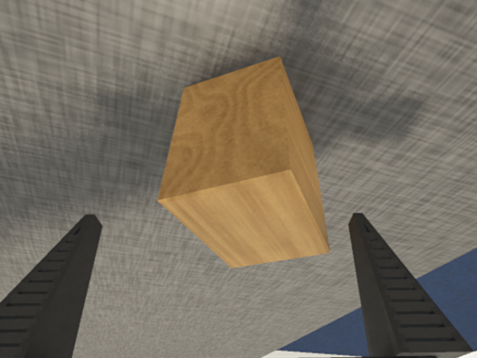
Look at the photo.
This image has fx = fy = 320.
<question>Before grasping the spot at pixel (358, 144), should you move the gripper right? True or false?</question>
<answer>true</answer>
<question>Relative to where the hand is now, is the spot at pixel (391, 154) left or right? Tell me briefly.</question>
<answer>With respect to the fingers, the spot at pixel (391, 154) is located on the right.</answer>
<question>What's the distance from the claw tips to the block, in cm? Tell me briefly.</question>
<answer>Measured at the fingertips, my distance to the block is 3.9 centimetres.</answer>
